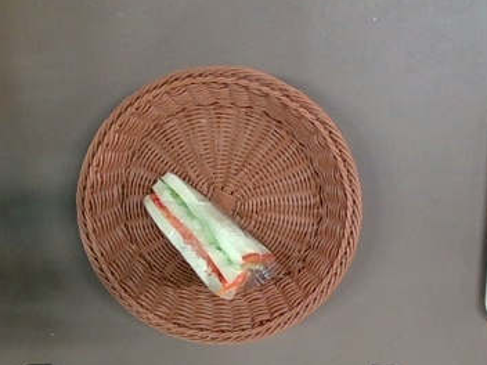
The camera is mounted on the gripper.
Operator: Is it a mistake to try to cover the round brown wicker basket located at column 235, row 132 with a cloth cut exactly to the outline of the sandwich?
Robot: yes
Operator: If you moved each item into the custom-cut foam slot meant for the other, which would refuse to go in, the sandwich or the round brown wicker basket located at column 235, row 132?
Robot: the round brown wicker basket
